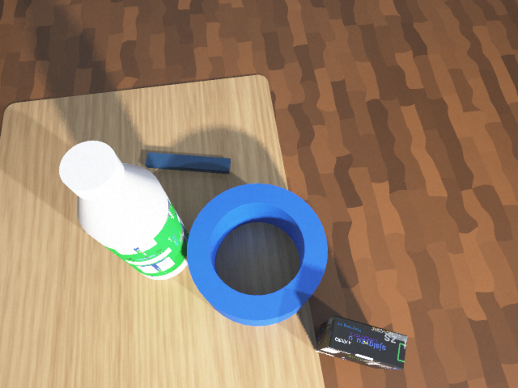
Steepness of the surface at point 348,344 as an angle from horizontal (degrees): 0°
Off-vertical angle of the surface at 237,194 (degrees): 90°
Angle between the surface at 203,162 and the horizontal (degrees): 0°
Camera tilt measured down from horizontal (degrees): 66°
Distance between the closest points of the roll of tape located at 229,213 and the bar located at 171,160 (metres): 0.038 m
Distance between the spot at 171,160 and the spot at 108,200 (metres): 0.174 m
